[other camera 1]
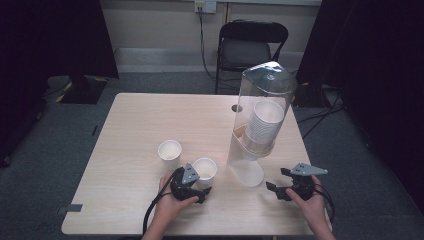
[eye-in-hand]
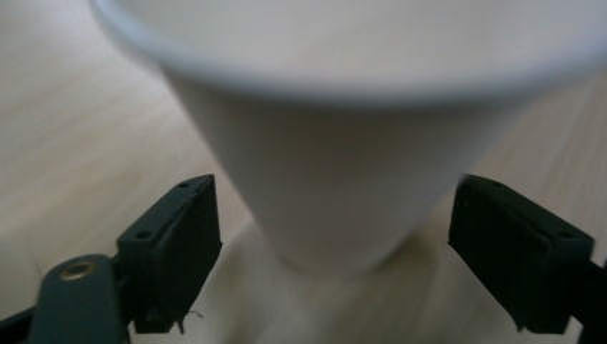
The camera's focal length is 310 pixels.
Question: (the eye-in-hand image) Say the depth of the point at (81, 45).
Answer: 0.199 m

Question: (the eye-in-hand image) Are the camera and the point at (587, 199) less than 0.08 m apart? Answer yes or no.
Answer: no

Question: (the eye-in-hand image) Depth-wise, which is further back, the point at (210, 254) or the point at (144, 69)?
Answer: the point at (144, 69)

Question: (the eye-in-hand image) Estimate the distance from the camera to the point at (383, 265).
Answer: 0.101 m

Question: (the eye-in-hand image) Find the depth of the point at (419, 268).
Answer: 0.105 m

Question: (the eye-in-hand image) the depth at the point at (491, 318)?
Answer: 0.095 m

